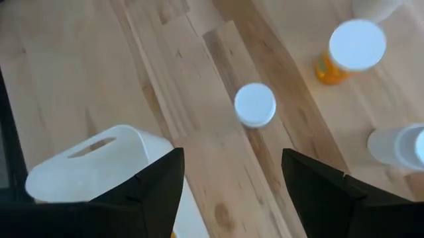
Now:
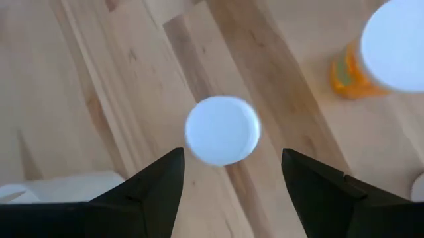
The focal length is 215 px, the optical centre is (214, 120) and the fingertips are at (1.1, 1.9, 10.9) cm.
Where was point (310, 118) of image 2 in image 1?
[303, 97]
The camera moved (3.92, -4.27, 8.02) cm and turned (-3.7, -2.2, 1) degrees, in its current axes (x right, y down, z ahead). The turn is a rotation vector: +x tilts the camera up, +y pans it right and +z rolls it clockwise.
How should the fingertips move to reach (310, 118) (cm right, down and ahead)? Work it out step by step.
Match in image 1: (303, 97)
Lens distortion: small
Corrected for the turn = (303, 97) rotated by (3.7, 2.2, -1) degrees = (313, 81)
Parallax in y = 81 - 118 = -37 px
Pixels from centre = 81 - 120 = -39 px
Depth = (focal length * move down - pixels from centre * move ahead) / parallax = (215 * (-4.27) - (-39) * 8.02) / (-37) = (-918.05 - (-312.78)) / (-37) = -605.27 / (-37) = 16.4 cm
Right of the camera = (x - centre x) * depth / focal length = (310 - 214) * 16.4 / 215 = 7.3 cm
Down from the camera = (y - centre y) * depth / focal length = (118 - 120) * 16.4 / 215 = -0.2 cm
From the fingertips = (right, down, depth) - fingertips = (7.3, -0.2, 16.4) - (1.1, 1.9, 10.9) = (6.2, -2.1, 5.5) cm
Between the fingers? no
